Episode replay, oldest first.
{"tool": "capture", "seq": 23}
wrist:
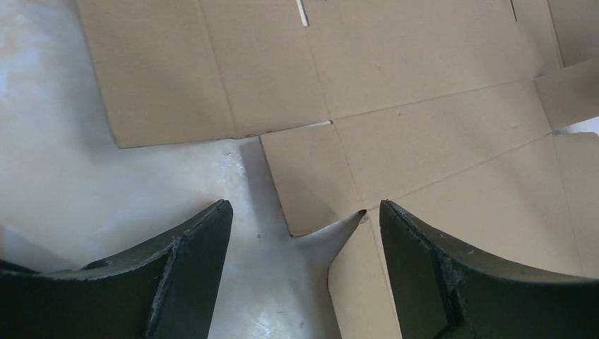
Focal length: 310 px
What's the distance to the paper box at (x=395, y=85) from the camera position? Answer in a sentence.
The distance from the camera to the paper box at (x=395, y=85) is 215 mm.
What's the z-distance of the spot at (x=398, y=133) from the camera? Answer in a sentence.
Seen from the camera, the spot at (x=398, y=133) lies at a depth of 211 mm.
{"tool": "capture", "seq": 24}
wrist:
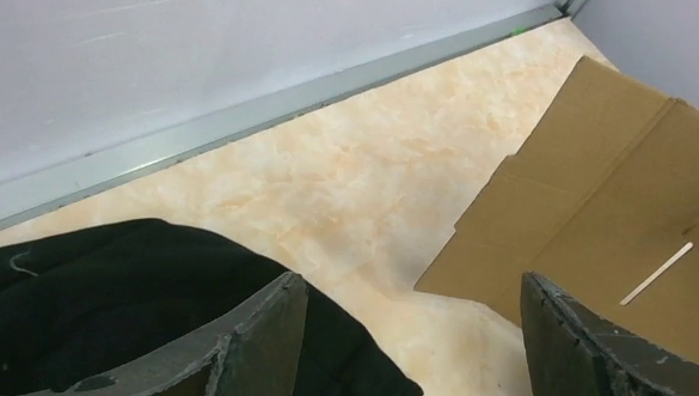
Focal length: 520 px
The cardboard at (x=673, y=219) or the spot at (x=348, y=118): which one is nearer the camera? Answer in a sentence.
Of the cardboard at (x=673, y=219) and the spot at (x=348, y=118), the lower depth value goes to the cardboard at (x=673, y=219).
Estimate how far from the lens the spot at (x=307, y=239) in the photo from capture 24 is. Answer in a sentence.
The depth of the spot at (x=307, y=239) in the photo from capture 24 is 347 mm.
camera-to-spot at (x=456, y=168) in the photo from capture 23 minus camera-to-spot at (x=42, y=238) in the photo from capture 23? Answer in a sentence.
From the viewpoint, the spot at (x=456, y=168) in the photo from capture 23 is farther than the spot at (x=42, y=238) in the photo from capture 23 by approximately 117 mm.
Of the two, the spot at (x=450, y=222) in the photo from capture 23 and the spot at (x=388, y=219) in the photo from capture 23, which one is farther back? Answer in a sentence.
Looking at the spot at (x=450, y=222) in the photo from capture 23 and the spot at (x=388, y=219) in the photo from capture 23, the one further back is the spot at (x=450, y=222) in the photo from capture 23.
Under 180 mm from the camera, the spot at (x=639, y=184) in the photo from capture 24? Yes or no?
No.
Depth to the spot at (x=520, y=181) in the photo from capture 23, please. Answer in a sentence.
Relative to the camera, the spot at (x=520, y=181) in the photo from capture 23 sits at a depth of 273 mm.
